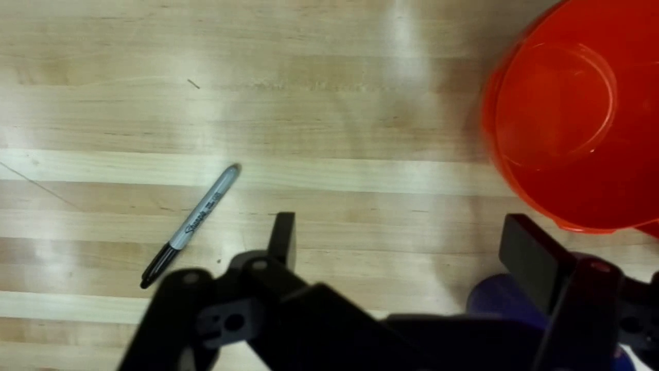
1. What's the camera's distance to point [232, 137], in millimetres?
297 mm
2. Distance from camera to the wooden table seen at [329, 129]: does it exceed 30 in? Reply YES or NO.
NO
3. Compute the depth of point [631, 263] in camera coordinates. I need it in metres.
0.306 m
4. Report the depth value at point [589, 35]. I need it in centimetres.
25.7 cm
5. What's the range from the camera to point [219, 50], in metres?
0.285 m
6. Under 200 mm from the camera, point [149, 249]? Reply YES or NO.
NO
